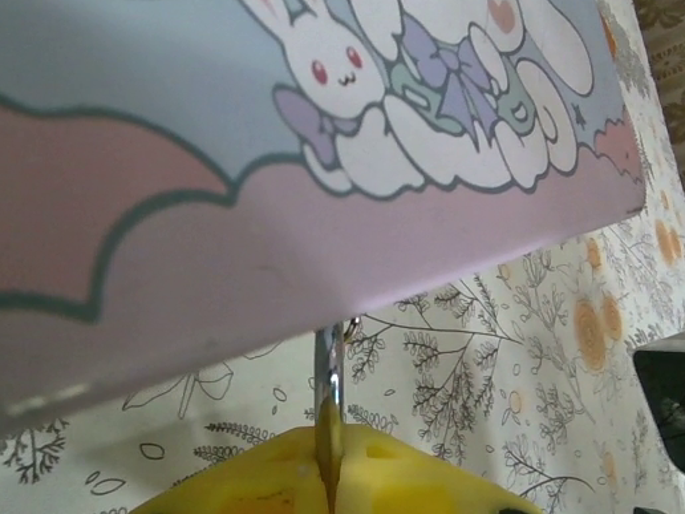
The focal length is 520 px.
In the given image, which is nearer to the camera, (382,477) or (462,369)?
(382,477)

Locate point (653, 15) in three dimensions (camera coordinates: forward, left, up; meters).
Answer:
(0.615, -0.363, 0.282)

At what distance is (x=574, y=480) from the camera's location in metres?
0.231

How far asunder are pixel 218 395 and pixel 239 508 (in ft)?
0.156

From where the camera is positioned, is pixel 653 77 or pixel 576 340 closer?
pixel 576 340

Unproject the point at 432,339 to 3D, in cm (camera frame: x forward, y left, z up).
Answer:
(17.9, -3.1, -2.8)

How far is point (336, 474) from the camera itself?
0.073 metres

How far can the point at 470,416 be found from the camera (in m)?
0.185

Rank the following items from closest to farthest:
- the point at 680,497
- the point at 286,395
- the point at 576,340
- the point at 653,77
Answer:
the point at 286,395 < the point at 576,340 < the point at 680,497 < the point at 653,77

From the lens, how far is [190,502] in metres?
0.065

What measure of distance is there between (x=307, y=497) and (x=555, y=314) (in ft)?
0.712

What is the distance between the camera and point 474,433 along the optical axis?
7.26 inches

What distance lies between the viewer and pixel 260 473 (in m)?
0.073

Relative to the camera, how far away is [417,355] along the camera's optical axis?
17.1 centimetres

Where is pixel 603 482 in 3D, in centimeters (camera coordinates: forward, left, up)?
(25.2, -12.7, -11.0)

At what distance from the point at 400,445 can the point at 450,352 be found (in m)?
0.107

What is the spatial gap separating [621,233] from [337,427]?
0.346m

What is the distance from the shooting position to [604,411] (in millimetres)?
273

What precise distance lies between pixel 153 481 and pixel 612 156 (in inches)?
4.56

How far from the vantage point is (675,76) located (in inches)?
23.67

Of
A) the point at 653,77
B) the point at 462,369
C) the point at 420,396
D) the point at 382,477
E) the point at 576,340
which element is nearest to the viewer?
the point at 382,477

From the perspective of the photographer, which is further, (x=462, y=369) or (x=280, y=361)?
(x=462, y=369)

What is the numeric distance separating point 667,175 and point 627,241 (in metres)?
0.195
